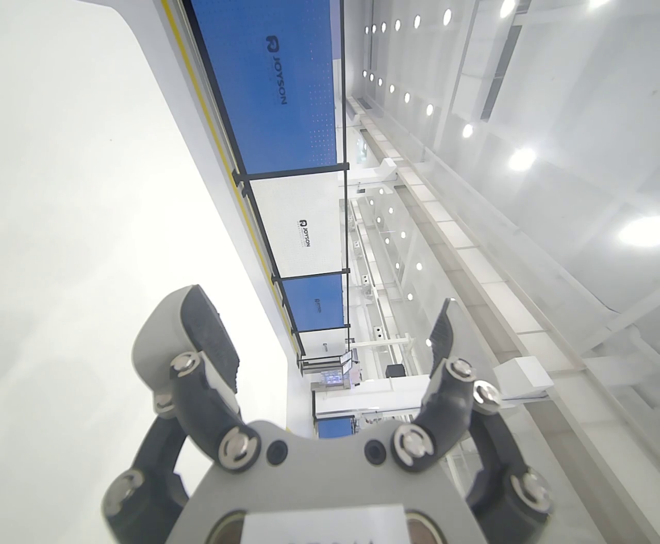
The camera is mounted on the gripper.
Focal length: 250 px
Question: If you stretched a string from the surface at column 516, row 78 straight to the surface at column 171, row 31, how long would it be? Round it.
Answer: 4.3 metres.

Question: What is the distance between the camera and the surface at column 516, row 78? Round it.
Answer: 3.2 metres.

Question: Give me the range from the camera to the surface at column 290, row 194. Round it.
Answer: 2.2 metres.

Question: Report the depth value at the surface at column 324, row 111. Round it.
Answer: 1.9 metres.

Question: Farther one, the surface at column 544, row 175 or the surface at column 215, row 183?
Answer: The surface at column 544, row 175.

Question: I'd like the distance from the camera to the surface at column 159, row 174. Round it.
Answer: 0.3 metres.

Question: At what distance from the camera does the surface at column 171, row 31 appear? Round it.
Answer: 1.4 metres.

